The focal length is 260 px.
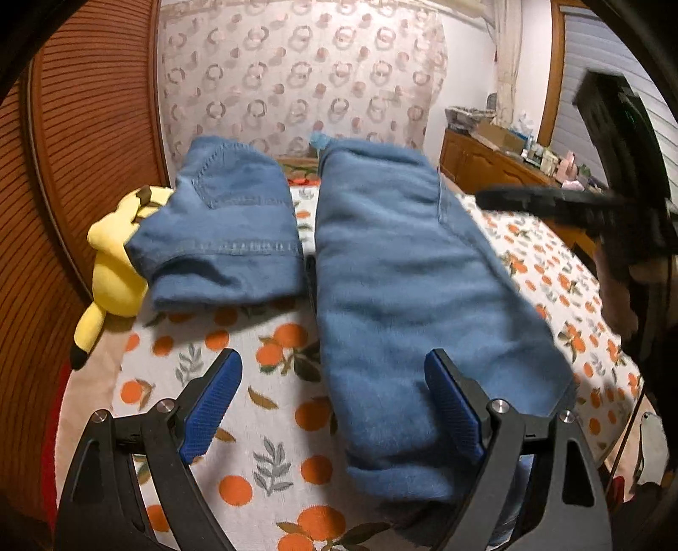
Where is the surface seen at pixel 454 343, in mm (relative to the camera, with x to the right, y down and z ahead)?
(60, 29, 119)

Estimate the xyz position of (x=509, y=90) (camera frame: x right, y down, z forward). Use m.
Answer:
(1.368, -1.507, 1.271)

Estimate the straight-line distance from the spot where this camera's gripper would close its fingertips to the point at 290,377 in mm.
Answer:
57

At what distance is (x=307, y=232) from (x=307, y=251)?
37 millimetres

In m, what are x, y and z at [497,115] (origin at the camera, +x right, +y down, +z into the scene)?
(1.286, -1.323, 1.447)

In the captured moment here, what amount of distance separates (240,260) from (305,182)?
0.996 m

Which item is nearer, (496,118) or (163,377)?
(163,377)

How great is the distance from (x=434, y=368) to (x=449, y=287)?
0.184 feet

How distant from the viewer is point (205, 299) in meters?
0.175

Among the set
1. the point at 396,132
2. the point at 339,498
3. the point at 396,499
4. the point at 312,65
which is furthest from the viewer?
the point at 396,132

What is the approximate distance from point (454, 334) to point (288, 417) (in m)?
0.110

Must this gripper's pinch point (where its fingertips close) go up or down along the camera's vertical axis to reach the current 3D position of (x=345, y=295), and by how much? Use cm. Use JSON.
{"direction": "up", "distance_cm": 2.9}

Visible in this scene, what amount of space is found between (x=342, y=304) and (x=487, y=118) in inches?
87.86

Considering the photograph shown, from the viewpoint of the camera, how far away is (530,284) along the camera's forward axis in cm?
26.2

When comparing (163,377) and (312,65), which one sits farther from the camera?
(312,65)

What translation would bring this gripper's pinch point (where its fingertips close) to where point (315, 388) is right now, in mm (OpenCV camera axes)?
(-11, 34, 37)

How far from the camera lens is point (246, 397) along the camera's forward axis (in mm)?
157

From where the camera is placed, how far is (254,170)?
1.000ft

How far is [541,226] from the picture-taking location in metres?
0.410

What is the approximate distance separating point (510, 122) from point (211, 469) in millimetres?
2384

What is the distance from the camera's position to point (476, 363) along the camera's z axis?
0.367 ft

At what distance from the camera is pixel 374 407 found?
0.100 metres

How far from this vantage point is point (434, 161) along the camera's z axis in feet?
6.624

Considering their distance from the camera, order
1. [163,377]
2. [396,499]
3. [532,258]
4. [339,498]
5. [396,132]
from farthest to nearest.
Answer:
1. [396,132]
2. [532,258]
3. [163,377]
4. [339,498]
5. [396,499]

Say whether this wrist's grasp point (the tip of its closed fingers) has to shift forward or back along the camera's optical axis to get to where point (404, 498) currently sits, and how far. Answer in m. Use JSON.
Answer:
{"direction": "back", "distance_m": 0.052}

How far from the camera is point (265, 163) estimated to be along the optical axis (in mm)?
321
